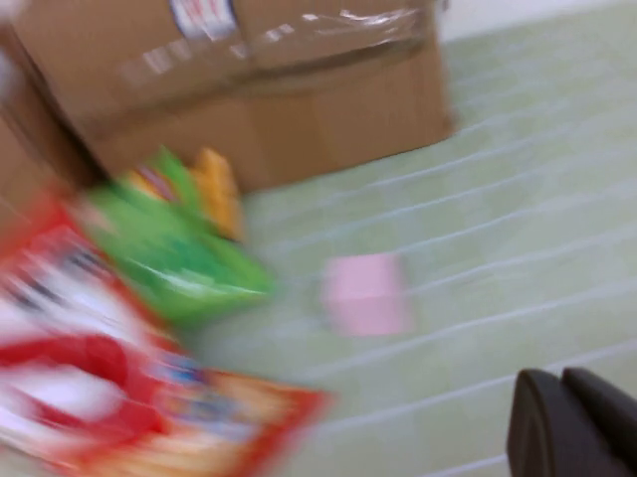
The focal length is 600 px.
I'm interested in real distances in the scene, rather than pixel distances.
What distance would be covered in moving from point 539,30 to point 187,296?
1.471 feet

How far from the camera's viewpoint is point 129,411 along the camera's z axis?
0.313 m

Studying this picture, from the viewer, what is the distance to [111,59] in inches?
16.52

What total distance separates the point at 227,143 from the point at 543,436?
0.420 meters

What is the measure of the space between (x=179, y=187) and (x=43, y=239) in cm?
14.1

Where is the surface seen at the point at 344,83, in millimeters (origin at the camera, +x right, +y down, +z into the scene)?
(21, -126, 455)

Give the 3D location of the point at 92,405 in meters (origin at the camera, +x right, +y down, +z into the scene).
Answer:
(-0.114, 0.078, 0.309)

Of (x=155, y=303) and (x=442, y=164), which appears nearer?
(x=155, y=303)

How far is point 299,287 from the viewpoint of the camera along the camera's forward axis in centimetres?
42.9

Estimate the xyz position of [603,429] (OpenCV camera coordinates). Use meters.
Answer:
(0.043, 0.027, 0.090)

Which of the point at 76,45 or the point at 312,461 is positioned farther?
the point at 76,45

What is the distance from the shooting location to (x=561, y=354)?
13.16 inches

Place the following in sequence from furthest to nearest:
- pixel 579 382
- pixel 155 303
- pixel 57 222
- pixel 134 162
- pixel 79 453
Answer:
1. pixel 134 162
2. pixel 155 303
3. pixel 57 222
4. pixel 79 453
5. pixel 579 382

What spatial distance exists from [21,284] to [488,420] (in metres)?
0.255

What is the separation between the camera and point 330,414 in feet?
1.143

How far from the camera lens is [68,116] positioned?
0.449m

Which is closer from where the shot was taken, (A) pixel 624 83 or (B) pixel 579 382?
(B) pixel 579 382

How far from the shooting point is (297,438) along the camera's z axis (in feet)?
1.123

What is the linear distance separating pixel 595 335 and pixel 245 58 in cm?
28.7

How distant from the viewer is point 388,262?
0.369 m

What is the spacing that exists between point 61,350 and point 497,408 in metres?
0.229

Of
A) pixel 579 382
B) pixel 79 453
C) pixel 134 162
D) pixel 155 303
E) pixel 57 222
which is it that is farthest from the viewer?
pixel 134 162

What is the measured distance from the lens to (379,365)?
0.363 metres
